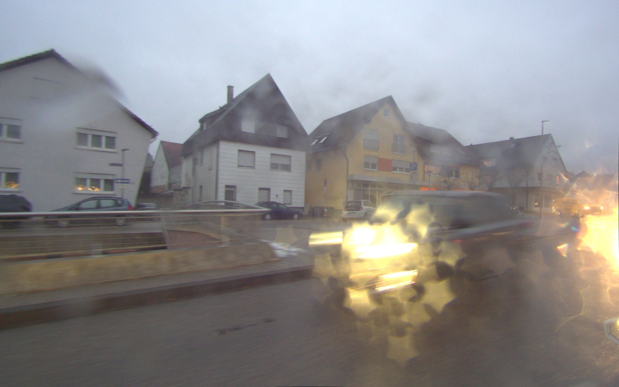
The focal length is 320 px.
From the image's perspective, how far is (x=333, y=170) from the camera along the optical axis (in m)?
34.1

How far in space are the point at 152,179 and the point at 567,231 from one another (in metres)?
50.3

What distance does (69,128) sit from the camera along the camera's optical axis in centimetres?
2010

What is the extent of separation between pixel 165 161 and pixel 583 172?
83.1 m

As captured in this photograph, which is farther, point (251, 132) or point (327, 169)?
point (327, 169)

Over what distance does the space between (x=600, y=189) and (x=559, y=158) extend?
2209 centimetres

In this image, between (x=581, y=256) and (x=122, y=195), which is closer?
(x=581, y=256)

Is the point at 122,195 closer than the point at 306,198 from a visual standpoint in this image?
Yes

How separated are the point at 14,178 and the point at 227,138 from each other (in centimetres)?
1384

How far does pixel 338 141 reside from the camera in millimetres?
32515

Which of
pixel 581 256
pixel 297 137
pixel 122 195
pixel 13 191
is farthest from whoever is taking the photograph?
pixel 297 137

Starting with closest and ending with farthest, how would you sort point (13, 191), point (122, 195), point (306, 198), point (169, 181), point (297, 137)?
point (13, 191) < point (122, 195) < point (297, 137) < point (306, 198) < point (169, 181)

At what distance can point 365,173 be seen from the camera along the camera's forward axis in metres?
34.1

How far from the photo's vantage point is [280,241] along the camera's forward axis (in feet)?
27.5

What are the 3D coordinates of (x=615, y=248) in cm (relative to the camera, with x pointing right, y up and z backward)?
(905, -150, -945)

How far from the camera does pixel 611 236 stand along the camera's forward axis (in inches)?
465

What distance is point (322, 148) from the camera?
118 ft

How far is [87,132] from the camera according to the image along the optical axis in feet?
68.2

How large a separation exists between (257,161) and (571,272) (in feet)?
81.7

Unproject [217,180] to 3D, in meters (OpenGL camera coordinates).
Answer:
(-7.93, 1.26, -26.68)

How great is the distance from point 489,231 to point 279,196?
25.8 m

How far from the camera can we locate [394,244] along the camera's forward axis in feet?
14.9

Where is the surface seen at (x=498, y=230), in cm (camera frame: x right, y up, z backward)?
(306, -54, -518)
